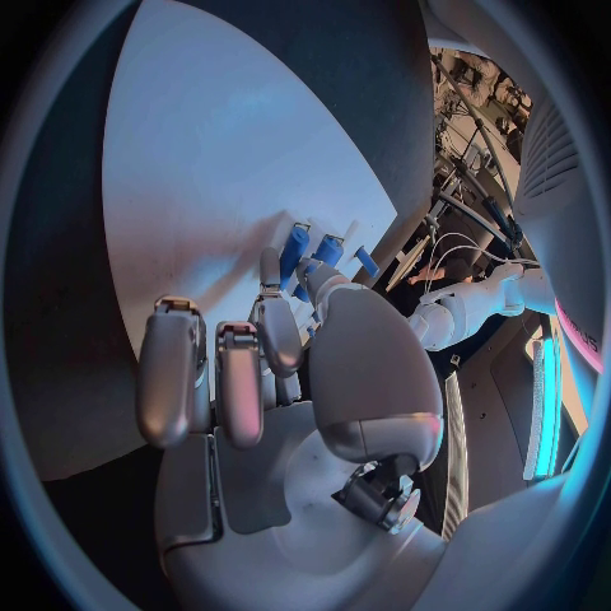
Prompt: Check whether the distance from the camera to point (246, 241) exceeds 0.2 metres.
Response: No.

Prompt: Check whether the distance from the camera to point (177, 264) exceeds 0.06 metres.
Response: Yes.

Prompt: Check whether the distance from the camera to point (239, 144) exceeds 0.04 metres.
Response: Yes.

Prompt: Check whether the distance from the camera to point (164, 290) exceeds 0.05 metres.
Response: Yes.

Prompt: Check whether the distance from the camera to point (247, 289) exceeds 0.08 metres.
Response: Yes.

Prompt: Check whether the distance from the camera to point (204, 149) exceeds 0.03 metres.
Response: Yes.

